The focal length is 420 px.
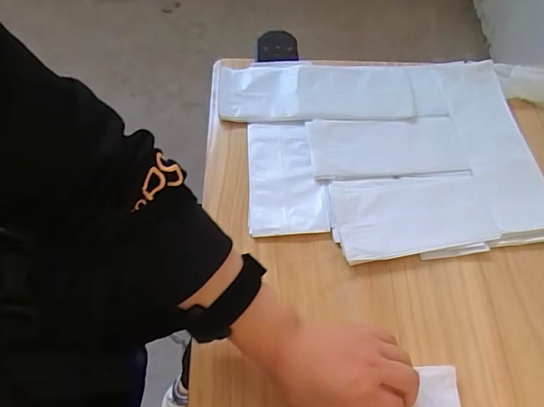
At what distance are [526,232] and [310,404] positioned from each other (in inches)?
12.28

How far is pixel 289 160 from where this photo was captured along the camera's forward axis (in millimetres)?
503

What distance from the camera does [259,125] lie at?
527 mm

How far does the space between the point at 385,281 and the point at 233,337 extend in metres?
0.189

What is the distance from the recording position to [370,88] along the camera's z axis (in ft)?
1.819

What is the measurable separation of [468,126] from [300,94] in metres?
0.225

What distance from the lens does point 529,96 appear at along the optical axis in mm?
555

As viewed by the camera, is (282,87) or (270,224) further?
(282,87)

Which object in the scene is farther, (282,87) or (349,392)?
(282,87)

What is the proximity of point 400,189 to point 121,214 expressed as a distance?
1.033 ft

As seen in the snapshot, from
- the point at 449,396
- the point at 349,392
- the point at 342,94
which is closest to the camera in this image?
the point at 349,392

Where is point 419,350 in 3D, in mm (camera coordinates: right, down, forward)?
(146, 145, 399)

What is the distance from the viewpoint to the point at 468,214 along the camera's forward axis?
0.457 m

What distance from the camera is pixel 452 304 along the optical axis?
41.9cm

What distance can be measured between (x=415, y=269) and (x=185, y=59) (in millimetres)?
1256

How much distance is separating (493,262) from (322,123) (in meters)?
0.259

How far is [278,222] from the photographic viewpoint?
18.05 inches

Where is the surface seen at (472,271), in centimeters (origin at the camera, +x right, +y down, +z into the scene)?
(21.7, 7.3, 43.2)

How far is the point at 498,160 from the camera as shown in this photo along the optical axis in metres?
0.496

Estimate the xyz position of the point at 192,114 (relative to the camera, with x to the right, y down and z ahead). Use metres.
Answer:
(-0.232, -0.265, 1.265)

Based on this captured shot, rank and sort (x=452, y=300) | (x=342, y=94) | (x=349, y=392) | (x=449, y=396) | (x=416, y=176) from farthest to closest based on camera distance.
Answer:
(x=342, y=94) > (x=416, y=176) > (x=452, y=300) > (x=449, y=396) > (x=349, y=392)

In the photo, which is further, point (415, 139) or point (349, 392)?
point (415, 139)

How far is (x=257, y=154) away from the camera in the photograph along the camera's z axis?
0.509m
